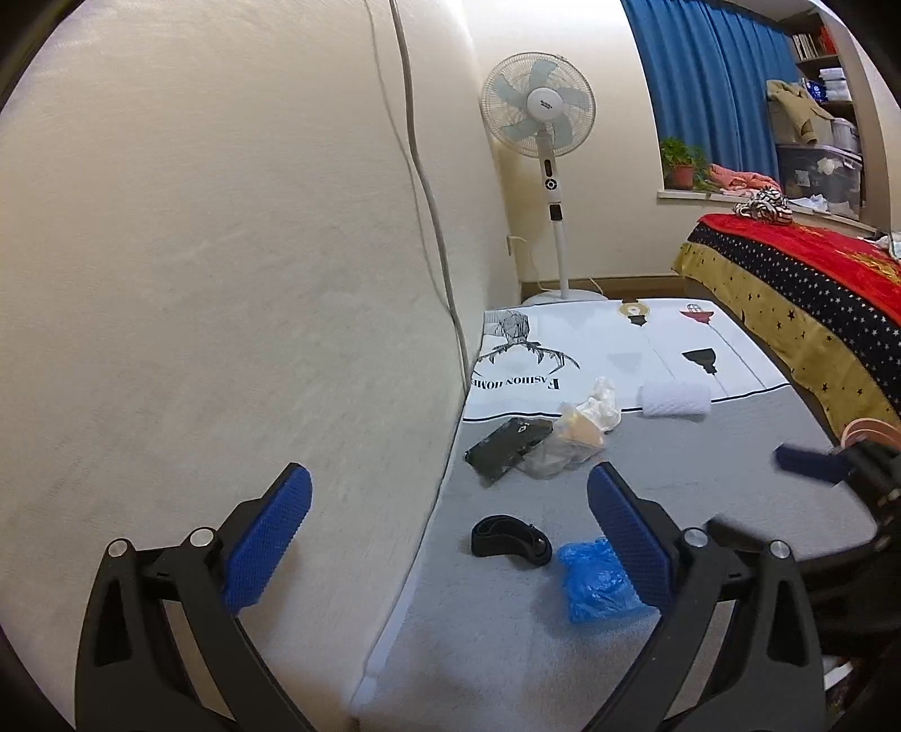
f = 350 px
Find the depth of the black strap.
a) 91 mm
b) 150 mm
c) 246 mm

c)

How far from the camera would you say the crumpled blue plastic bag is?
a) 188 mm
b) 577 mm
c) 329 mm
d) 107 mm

a)

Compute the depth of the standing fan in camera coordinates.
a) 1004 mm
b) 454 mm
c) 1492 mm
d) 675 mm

a)

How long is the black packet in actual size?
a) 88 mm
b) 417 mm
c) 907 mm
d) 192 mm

a)

